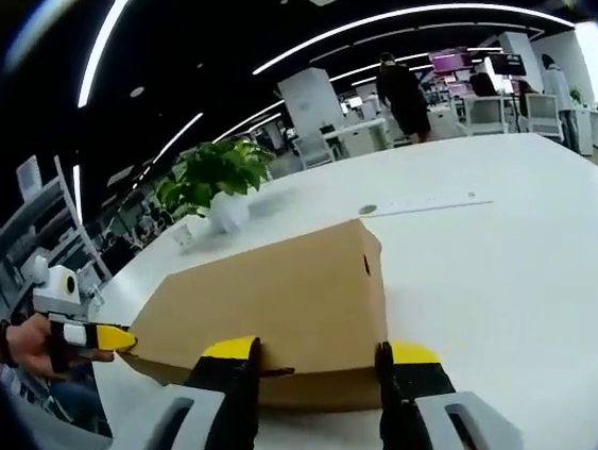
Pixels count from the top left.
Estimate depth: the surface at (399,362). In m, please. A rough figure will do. 0.08 m
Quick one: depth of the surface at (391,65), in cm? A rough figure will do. 193 cm
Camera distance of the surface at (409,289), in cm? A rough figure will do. 22 cm
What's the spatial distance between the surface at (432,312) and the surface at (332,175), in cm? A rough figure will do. 70 cm
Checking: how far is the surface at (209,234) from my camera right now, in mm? 789 mm
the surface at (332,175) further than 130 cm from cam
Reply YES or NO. NO
